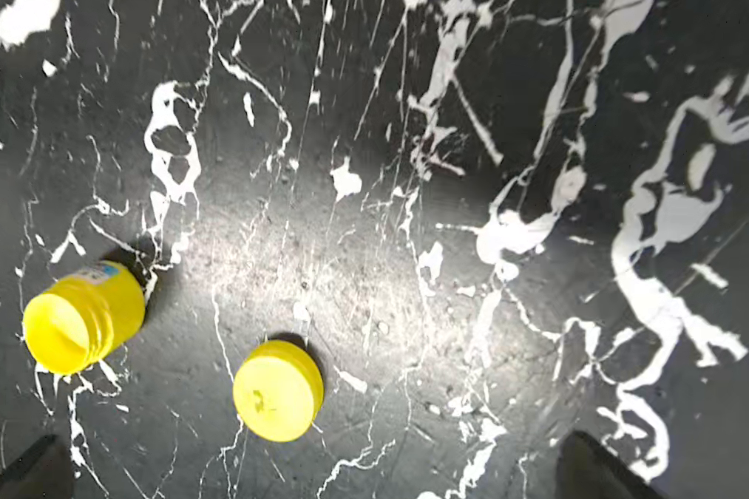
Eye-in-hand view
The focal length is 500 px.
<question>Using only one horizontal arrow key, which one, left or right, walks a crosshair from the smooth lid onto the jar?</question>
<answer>left</answer>
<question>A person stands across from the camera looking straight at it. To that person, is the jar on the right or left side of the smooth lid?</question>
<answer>right</answer>
